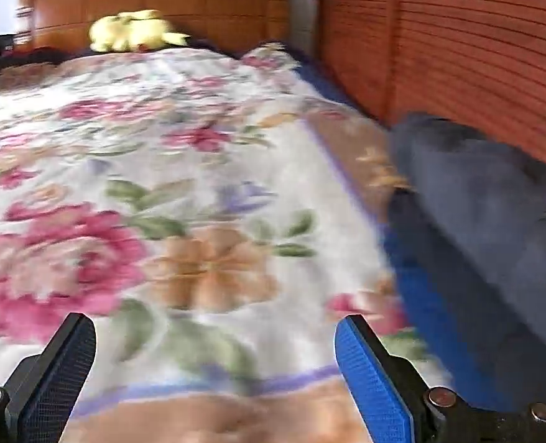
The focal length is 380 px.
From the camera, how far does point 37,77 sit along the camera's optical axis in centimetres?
133.8

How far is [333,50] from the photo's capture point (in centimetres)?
139.2

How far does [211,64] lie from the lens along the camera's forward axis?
1.409 meters

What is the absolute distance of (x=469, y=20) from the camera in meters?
0.606

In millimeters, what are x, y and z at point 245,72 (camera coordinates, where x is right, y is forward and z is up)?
(-84, 1315, 523)

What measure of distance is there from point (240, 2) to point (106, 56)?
0.692 meters

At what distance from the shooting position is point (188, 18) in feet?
5.467

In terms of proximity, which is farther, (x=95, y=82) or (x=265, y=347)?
(x=95, y=82)

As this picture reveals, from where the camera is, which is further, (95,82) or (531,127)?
(95,82)

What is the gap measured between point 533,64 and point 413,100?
419 mm

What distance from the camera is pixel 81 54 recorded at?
149.0 cm

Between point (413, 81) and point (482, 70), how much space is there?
27.6cm

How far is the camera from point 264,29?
1.736m

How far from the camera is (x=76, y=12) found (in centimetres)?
156.8

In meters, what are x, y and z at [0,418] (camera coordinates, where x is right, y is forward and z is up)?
(-0.052, 0.057, -0.040)

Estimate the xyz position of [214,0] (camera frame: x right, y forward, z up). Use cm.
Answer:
(-24.5, 165.9, 105.5)

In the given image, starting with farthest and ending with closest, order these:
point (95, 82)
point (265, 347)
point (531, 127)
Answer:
point (95, 82) > point (531, 127) > point (265, 347)

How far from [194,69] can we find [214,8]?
542 mm

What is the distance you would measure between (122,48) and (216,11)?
1.617 ft

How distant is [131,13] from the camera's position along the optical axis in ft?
5.027

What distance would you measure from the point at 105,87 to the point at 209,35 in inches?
28.57

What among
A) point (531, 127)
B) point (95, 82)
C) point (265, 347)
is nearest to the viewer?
point (265, 347)
